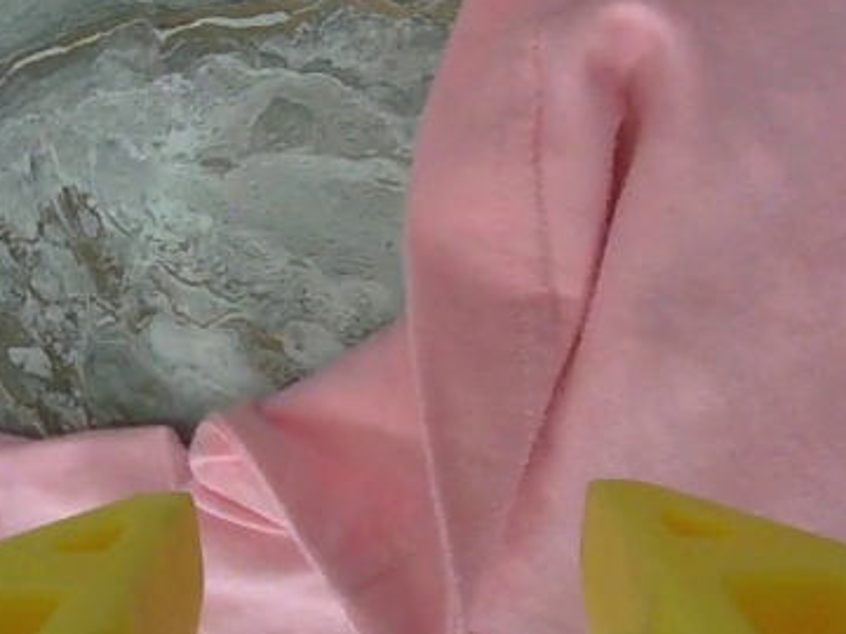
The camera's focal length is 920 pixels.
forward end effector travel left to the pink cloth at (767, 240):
0.05 metres
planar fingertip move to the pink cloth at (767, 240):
0.06 metres to the right; 0.00 metres up
